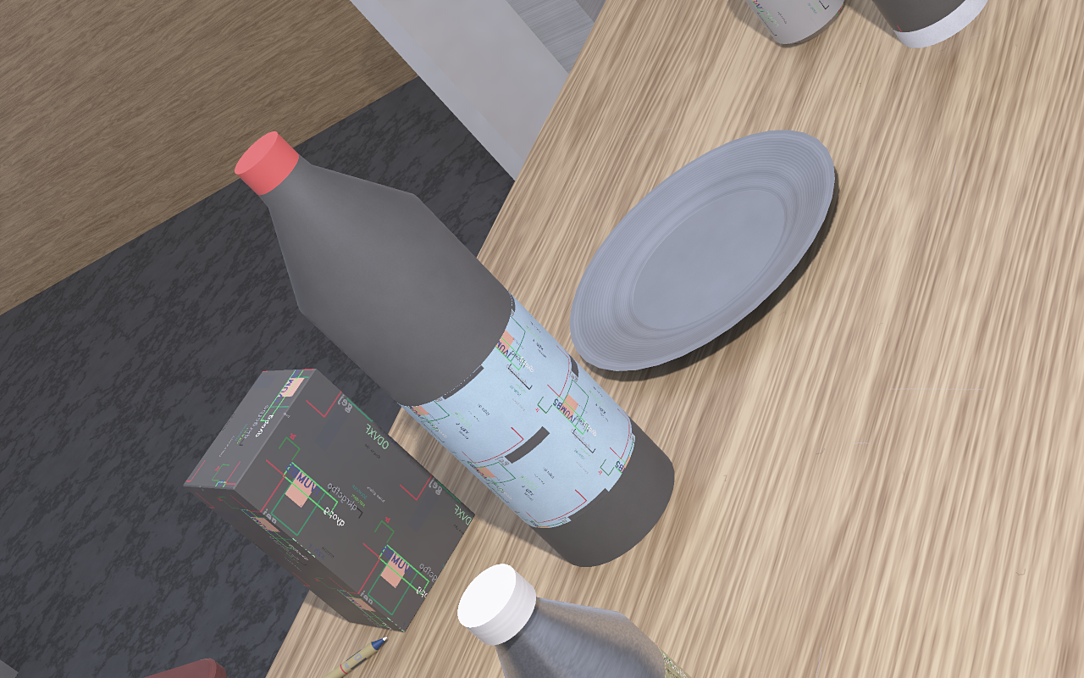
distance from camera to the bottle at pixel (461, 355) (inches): 33.5
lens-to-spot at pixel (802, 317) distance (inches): 38.3
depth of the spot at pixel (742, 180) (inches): 43.8
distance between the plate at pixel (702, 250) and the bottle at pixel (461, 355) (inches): 11.6
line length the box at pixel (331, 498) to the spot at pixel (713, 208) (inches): 13.4
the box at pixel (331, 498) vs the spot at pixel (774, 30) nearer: box at pixel (331, 498)
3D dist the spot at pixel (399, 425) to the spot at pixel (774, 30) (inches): 16.2
